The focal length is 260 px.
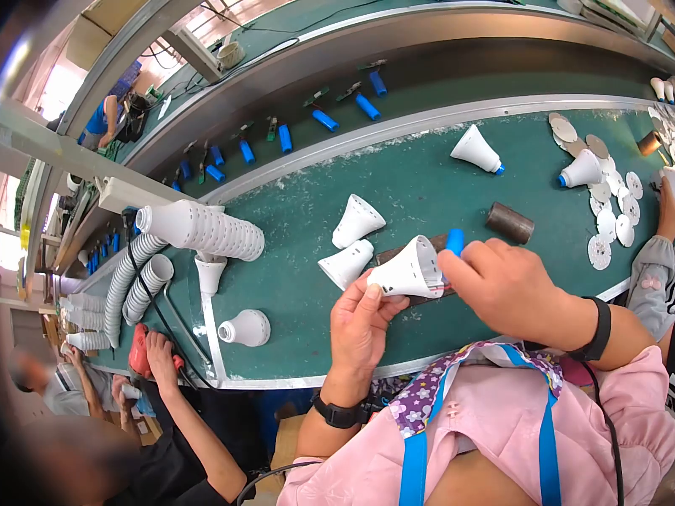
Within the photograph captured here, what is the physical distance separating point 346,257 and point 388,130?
0.249 metres

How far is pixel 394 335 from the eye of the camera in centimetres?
36.8

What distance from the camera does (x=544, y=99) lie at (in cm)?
33.1

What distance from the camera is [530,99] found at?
0.341 metres

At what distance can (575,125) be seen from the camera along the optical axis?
301 mm

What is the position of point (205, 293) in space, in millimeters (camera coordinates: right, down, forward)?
(-269, 80, 475)

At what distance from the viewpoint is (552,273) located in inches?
11.92

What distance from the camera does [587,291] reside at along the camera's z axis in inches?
10.76

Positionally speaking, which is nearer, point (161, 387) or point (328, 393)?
point (328, 393)

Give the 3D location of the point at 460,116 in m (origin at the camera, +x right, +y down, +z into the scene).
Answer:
(0.218, -0.252, 0.389)

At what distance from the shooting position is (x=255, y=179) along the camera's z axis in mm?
492

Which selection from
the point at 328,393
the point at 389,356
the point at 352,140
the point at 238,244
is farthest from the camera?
the point at 352,140

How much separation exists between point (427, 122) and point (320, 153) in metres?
0.206

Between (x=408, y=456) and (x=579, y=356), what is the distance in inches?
7.27

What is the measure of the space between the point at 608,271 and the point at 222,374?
2.504 feet

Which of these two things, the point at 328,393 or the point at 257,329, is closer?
the point at 328,393

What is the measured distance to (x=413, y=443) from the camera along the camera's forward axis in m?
0.168

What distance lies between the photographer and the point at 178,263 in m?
0.537

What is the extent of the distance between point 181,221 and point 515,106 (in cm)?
59.3

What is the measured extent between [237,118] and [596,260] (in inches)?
32.31

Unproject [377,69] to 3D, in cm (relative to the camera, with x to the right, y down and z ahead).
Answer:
(7.6, -40.1, 45.7)

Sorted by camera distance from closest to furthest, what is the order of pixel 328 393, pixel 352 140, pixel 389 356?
pixel 328 393, pixel 389 356, pixel 352 140
